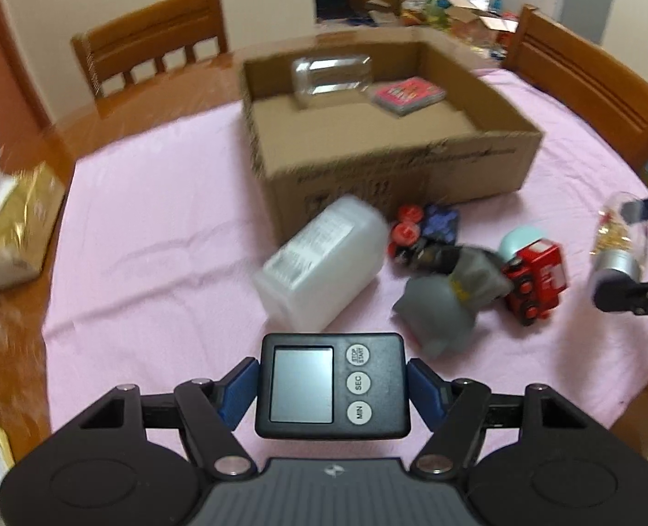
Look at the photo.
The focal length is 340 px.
Prompt: Give the 3D distance separating the boxy black timer at [331, 386] and pixel [444, 67].
Response: Approximately 408 mm

Prompt: Give the 3D distance separating the frosted plastic jug at [319, 264] and pixel [402, 398].
Response: Approximately 95 mm

Prompt: Give the 3D distance separating pixel [115, 38] and pixel [299, 218].
Response: Approximately 781 mm

